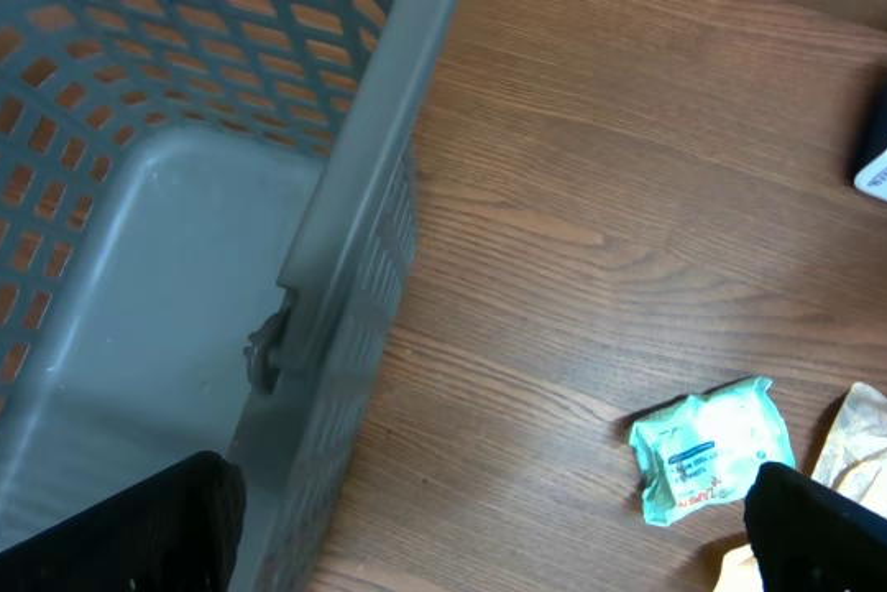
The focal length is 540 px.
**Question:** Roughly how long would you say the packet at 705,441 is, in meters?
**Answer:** 0.106 meters

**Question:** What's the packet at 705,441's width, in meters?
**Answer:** 0.075 meters

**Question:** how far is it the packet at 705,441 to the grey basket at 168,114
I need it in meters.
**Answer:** 0.446 meters

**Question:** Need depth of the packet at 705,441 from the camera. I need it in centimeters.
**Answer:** 36.6 centimeters

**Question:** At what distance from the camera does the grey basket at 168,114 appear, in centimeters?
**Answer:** 38.2 centimeters

